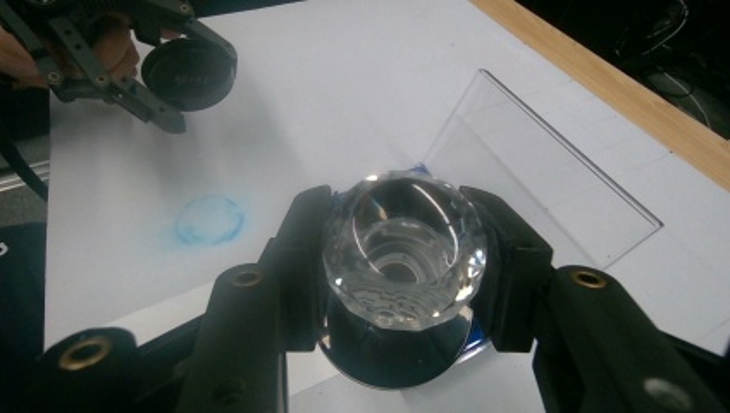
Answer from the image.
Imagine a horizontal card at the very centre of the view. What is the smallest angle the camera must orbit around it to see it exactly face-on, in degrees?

37

